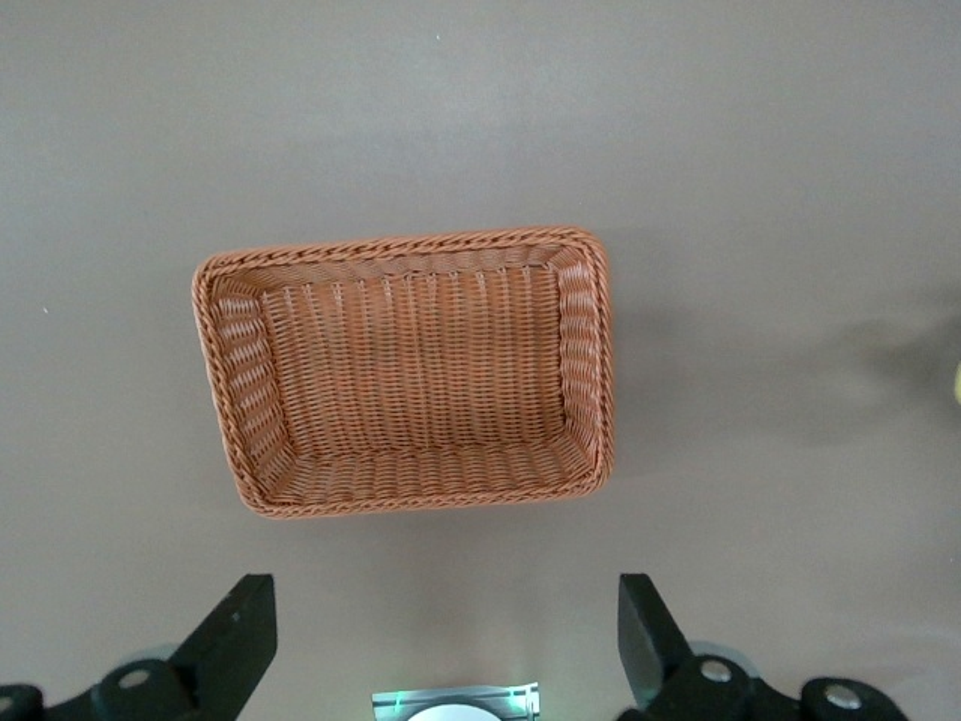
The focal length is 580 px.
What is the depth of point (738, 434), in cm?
57.7
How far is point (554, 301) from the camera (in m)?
0.537
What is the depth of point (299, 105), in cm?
48.9
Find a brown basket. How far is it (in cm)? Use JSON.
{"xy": [428, 371], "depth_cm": 55.4}
